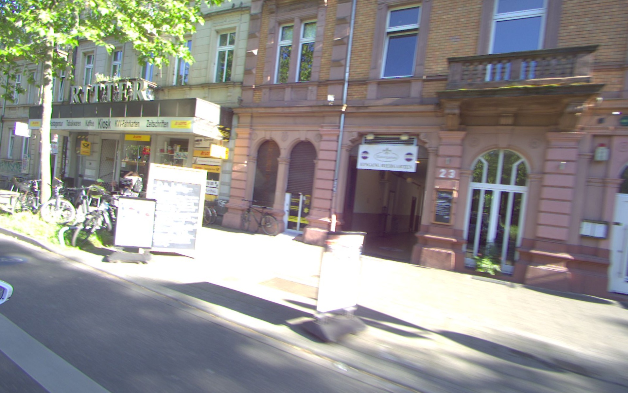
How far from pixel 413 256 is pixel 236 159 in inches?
283

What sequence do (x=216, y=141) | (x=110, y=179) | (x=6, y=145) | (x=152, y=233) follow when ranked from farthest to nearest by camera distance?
(x=6, y=145) > (x=110, y=179) > (x=216, y=141) > (x=152, y=233)

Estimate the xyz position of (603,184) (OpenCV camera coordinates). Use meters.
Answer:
(6.75, -0.47, 7.56)

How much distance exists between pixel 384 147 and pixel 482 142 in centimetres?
277

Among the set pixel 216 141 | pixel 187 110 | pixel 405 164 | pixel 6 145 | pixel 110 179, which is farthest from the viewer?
pixel 6 145

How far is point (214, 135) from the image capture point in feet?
38.7

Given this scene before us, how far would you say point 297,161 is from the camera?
11.4m

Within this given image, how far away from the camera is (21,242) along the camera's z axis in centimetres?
653

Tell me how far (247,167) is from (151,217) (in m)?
6.23

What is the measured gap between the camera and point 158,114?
1173cm

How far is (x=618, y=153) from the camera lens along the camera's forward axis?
7.42m

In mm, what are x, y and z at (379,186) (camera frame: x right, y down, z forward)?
(3105, -895, 15581)

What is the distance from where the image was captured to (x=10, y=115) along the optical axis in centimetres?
2140

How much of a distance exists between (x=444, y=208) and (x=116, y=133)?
15342 mm

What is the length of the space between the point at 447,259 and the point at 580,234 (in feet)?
9.89

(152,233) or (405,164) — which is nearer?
(152,233)

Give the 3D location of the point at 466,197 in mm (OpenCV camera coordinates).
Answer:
(4111, -204, 8783)

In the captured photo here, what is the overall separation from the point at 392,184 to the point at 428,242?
860 centimetres

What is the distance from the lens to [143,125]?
39.9ft

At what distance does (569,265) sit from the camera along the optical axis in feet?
25.3

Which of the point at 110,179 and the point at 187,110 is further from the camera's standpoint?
the point at 110,179

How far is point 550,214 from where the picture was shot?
782 cm
